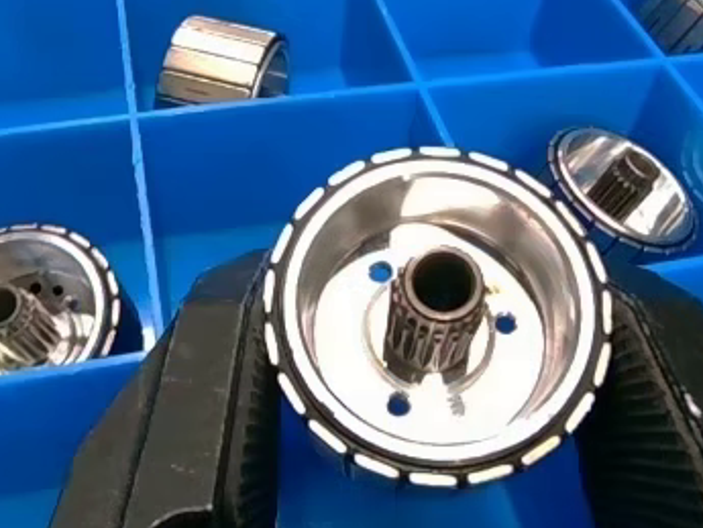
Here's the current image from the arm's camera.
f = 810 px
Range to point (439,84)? 161 millimetres
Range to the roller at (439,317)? 76 millimetres
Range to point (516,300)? 89 millimetres
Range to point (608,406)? 83 millimetres
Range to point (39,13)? 174 millimetres
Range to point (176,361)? 74 millimetres
